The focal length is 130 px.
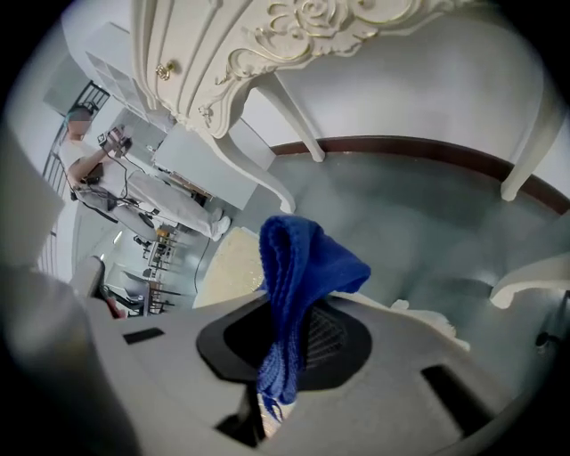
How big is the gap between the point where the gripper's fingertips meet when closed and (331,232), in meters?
0.51

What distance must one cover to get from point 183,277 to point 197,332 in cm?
218.2

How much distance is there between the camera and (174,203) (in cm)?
81.6

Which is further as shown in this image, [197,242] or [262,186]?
[197,242]

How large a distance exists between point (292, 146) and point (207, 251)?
1262 millimetres

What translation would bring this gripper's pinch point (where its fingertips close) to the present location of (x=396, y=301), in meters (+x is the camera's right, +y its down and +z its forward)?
(0.360, 0.194, 0.210)

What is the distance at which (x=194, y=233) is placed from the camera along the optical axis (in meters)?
1.79

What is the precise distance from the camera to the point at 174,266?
6.750 feet

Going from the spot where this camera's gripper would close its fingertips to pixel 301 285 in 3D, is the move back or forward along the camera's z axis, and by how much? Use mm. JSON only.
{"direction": "back", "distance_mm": 23}

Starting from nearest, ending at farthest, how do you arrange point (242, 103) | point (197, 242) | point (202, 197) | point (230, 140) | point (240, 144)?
point (242, 103), point (230, 140), point (240, 144), point (197, 242), point (202, 197)

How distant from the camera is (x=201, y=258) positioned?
1.30m

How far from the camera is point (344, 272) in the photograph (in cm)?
8.4

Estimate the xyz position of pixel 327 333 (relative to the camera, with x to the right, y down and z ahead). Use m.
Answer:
(0.024, 0.065, 0.064)

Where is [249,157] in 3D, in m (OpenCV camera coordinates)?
(-0.290, -0.540, 0.999)

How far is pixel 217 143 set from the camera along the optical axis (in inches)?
14.23

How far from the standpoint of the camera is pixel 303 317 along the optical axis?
0.08m

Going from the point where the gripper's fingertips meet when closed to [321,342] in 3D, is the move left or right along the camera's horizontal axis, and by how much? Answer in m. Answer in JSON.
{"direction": "right", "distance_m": 0.030}

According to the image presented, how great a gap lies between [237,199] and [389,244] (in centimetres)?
103.6

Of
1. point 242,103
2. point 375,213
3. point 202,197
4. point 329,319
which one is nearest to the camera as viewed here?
point 329,319

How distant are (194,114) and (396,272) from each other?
2.338ft

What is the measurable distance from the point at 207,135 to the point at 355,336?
0.51 meters

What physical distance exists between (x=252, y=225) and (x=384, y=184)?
2.696 feet

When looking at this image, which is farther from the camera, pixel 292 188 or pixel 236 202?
pixel 236 202

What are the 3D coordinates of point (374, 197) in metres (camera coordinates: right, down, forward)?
(0.379, -0.113, 0.504)

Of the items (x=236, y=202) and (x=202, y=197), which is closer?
(x=236, y=202)

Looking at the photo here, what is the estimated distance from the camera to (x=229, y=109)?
177mm

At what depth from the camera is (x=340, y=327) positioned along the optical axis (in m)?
0.05
